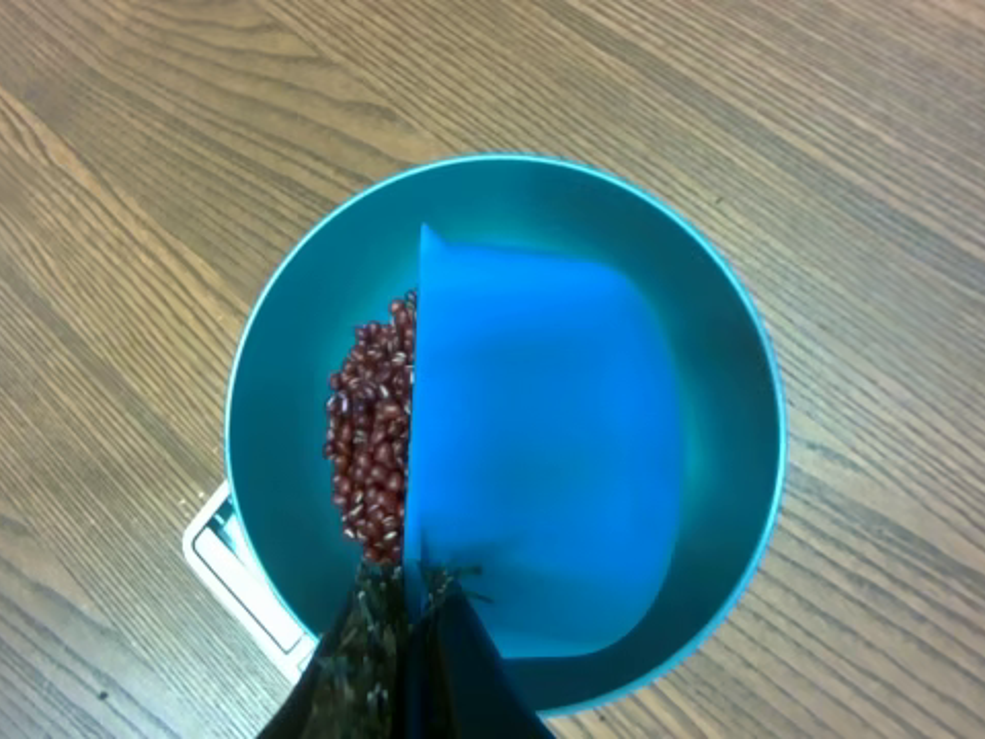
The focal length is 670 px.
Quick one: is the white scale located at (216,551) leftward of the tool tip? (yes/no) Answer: yes
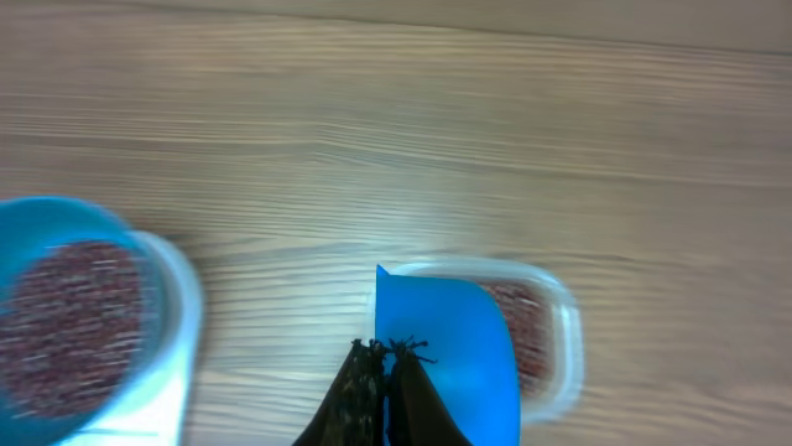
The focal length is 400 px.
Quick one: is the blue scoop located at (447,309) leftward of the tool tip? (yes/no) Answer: no
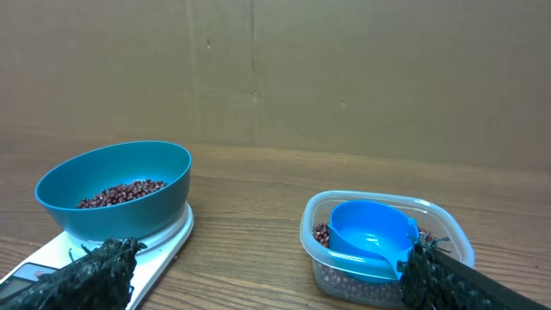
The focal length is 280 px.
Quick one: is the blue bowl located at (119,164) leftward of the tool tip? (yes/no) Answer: yes
